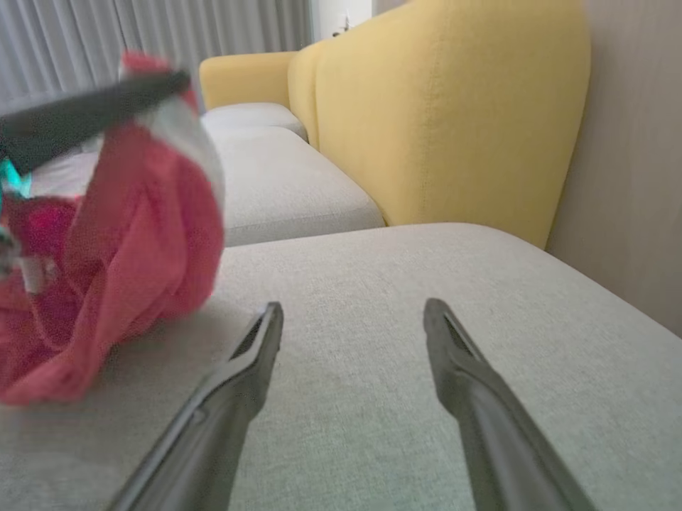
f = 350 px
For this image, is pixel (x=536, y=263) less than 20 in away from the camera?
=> Yes
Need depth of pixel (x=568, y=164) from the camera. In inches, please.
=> 24.4 in
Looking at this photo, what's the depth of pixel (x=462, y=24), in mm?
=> 512 mm
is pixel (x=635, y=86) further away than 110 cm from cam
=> No
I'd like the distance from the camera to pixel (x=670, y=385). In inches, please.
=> 8.8 in
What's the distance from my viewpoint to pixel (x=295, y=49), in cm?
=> 330.5 cm
